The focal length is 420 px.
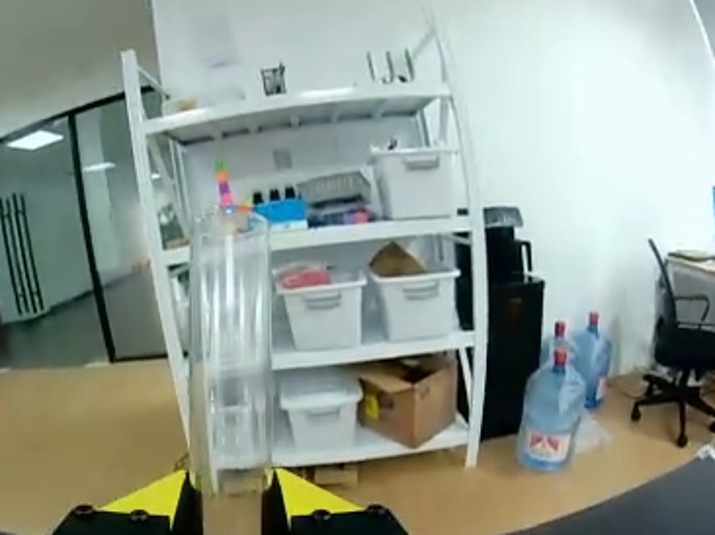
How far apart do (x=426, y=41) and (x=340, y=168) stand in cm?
70.6

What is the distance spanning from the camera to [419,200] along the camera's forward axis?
4.510 feet

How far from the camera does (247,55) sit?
1.704 metres

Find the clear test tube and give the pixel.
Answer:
(229,319)

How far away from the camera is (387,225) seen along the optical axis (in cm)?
138.5

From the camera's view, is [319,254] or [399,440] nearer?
[399,440]

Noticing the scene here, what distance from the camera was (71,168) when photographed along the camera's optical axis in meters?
2.768

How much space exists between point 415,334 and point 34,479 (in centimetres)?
193.1

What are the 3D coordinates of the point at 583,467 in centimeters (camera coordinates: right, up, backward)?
(103.3, -77.5, -143.8)

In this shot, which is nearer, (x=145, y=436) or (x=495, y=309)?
(x=495, y=309)

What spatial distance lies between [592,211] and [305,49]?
163.7 cm

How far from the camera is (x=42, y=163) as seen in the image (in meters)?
2.717

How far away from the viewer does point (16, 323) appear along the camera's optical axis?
2.836 metres

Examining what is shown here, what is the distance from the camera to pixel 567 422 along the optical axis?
54.83 inches

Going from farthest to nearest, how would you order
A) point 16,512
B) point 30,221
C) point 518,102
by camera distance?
point 30,221 > point 518,102 > point 16,512

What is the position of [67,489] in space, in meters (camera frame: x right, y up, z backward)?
(-1.289, -1.018, -1.348)

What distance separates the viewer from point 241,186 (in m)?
1.789

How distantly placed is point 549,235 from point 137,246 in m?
2.896
